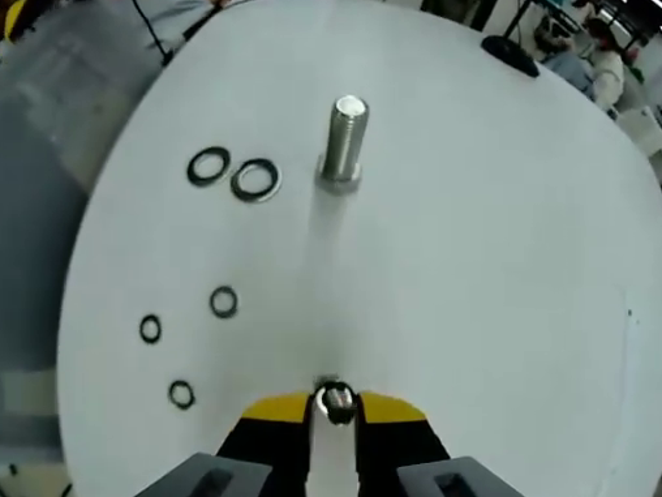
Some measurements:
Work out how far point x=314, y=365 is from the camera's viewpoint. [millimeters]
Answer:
145 mm.
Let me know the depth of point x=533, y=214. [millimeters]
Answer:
196 mm.
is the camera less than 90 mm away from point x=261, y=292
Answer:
Nope.
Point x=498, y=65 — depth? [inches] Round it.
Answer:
11 in.
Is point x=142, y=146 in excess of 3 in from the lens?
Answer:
Yep.
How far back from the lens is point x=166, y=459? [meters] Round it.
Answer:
0.11 m.
